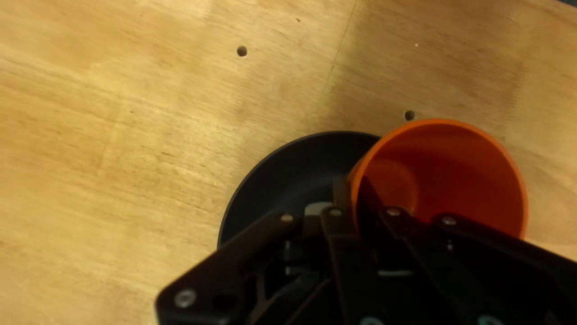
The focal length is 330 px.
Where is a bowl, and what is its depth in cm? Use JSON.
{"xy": [284, 184], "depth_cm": 24.1}
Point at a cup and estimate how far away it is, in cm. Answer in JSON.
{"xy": [455, 162], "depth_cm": 18.2}
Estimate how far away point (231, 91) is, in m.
0.293
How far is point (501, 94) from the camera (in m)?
0.306
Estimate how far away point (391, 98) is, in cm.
30.0
